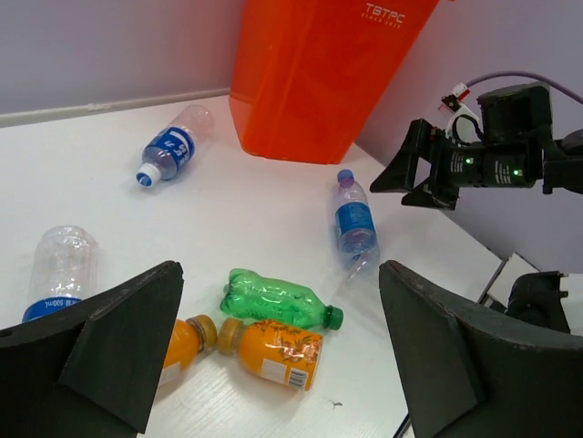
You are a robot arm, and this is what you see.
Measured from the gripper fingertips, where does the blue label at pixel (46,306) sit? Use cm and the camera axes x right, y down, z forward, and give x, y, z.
(-22.8, 6.1, 18.3)
